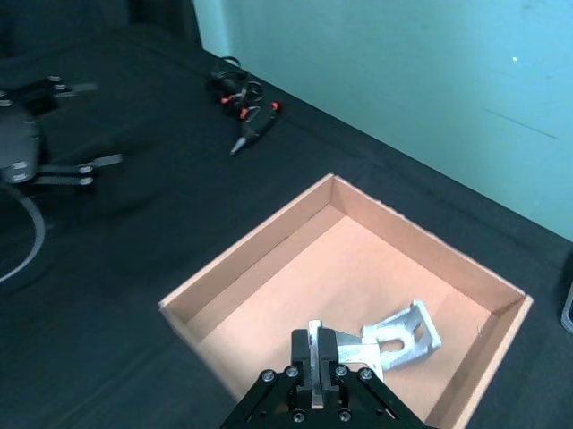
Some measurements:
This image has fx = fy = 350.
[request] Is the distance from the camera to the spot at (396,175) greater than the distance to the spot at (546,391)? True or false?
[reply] True
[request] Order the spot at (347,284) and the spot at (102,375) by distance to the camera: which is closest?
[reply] The spot at (102,375)
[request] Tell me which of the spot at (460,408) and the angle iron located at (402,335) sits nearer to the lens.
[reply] The spot at (460,408)
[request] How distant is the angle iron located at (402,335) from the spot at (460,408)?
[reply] 64 mm
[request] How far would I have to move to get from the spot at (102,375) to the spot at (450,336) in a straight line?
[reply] 275 mm
